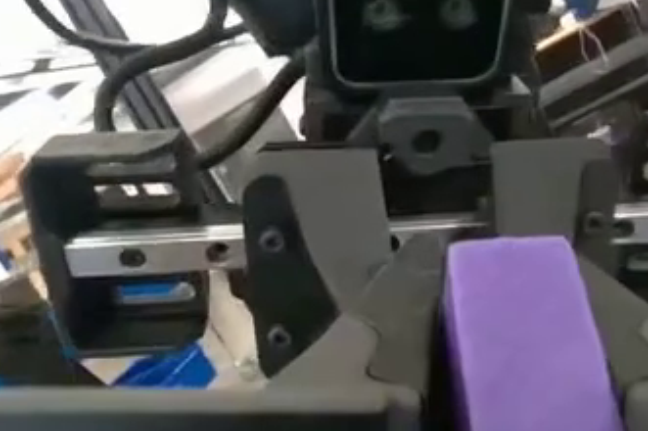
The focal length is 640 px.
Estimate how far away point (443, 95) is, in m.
0.165
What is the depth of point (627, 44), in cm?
380.4
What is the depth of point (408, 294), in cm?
7.9
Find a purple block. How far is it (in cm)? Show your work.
Location: (535, 394)
Edges: (455, 383), (603, 354)
Apparent span = √((603 - 455)² + (383 - 354)²) = 151 px
Physical span ≈ 1.5 cm
Depth = focal length × physical span / apparent span = 640 × 1.5 / 151 = 6.4 cm
